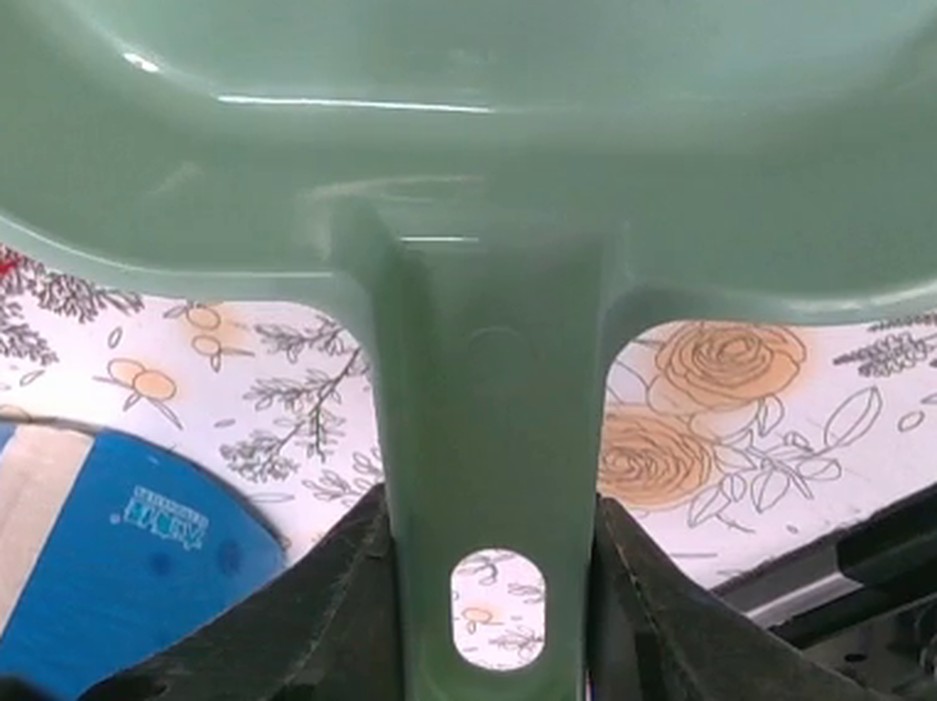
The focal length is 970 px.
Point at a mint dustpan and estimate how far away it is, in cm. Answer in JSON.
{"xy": [508, 82], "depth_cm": 12.0}
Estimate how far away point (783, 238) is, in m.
0.11
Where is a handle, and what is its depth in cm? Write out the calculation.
Position in the image: (491, 312)
Edge pixels: (391, 503), (592, 503)
Size in the image = 592 - 391 = 201 px
Real size: about 2.4 cm
Distance from the camera = focal length * real size / size in the image = 970 * 2.4 / 201 = 11.6 cm
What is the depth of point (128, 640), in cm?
20.9
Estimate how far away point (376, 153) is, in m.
0.12
